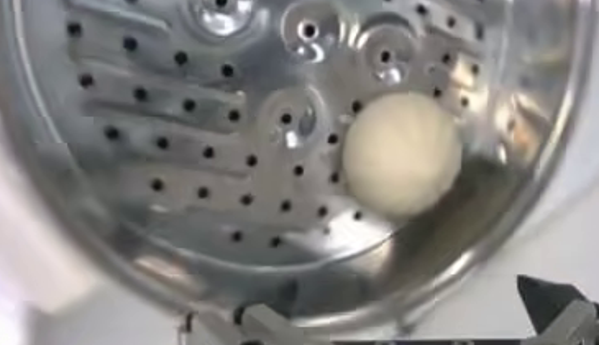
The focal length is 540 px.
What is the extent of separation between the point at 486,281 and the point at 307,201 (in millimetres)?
333

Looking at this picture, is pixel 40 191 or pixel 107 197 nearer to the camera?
pixel 40 191

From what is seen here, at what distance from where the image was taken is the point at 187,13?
0.939ft

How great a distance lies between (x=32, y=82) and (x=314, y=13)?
0.143m

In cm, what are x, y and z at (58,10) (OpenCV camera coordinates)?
(-10.9, -7.4, 26.6)

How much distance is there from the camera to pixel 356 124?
317mm

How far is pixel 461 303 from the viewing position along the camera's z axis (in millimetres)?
567

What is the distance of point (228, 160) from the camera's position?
31.4cm

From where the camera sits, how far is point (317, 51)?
1.019 feet

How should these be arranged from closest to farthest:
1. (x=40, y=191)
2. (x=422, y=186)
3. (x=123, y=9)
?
1. (x=40, y=191)
2. (x=123, y=9)
3. (x=422, y=186)

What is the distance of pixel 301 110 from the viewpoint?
12.46 inches

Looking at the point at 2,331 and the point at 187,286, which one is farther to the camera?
the point at 2,331

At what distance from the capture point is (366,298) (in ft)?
0.964

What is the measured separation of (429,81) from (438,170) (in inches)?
2.51

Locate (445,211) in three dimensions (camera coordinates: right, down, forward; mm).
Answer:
(91, 24, 328)

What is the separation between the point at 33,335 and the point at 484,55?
15.54 inches

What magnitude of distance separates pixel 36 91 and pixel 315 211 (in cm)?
15.8

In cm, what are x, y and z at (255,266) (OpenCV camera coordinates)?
(-2.5, 5.6, 33.0)

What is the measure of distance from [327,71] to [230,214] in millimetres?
100

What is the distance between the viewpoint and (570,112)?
11.86 inches

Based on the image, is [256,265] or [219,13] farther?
[256,265]

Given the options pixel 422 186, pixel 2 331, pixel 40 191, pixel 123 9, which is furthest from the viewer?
pixel 2 331

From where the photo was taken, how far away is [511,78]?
1.119ft
